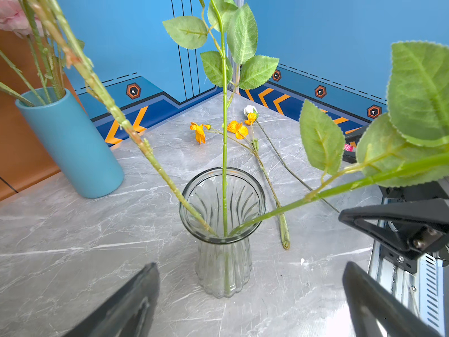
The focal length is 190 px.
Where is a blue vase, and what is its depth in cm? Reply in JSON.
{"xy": [59, 122], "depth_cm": 32.1}
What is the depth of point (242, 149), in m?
0.61
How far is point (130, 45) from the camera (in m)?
0.52
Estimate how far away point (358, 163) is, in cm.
12.8
